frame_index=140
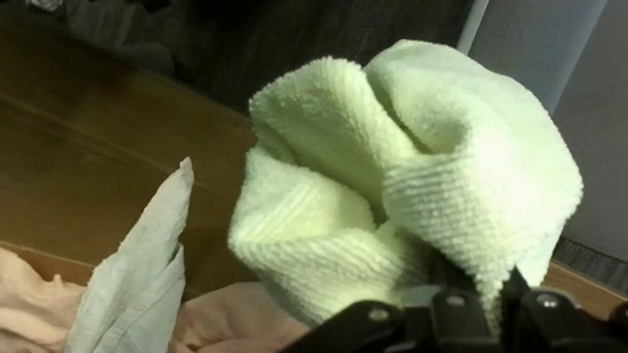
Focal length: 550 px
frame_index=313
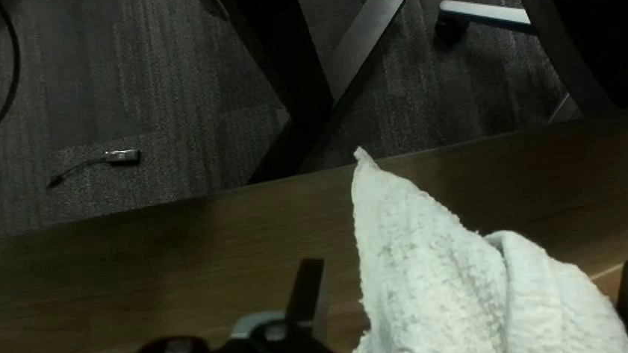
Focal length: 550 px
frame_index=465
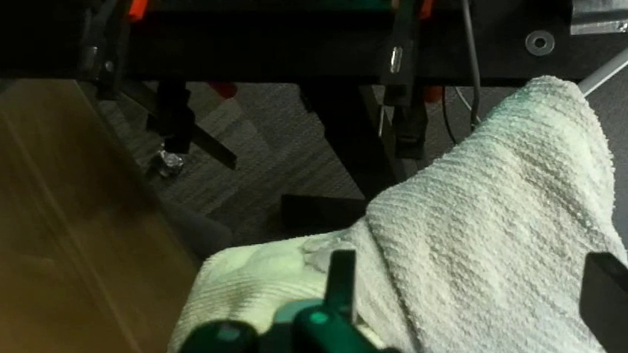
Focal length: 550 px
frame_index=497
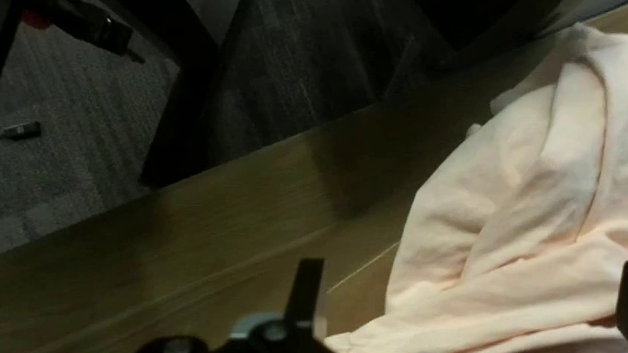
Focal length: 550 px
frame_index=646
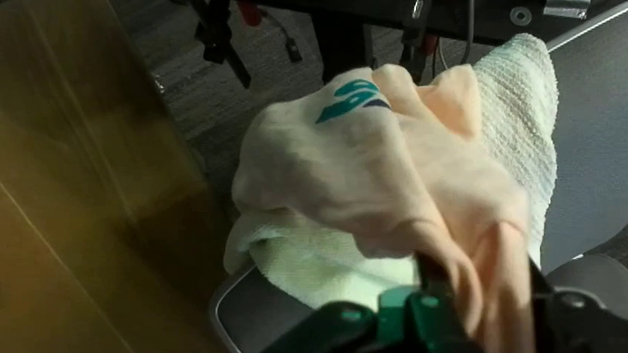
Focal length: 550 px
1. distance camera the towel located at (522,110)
37.9 cm
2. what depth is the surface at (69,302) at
49.6 cm
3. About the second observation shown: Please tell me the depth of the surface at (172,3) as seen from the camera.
131.1 cm
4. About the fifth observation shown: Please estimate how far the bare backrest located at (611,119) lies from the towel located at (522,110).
10.0 cm
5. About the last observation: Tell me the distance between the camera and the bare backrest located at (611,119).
42.1 cm
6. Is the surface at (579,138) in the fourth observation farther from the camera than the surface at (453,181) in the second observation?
No
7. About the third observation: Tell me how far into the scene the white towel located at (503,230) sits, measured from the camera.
24.9 cm
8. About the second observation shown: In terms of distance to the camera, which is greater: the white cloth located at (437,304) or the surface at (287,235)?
The surface at (287,235)
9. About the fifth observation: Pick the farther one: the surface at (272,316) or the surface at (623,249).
The surface at (623,249)
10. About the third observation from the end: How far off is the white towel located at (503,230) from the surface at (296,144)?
127.4 cm
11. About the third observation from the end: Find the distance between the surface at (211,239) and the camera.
133.0 cm
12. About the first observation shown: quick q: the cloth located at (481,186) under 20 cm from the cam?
Yes
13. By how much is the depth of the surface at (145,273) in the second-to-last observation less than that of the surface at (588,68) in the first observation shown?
18.0 cm
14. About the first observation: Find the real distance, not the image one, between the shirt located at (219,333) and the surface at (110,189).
28.3 cm
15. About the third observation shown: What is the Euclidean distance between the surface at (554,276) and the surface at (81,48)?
40.6 cm
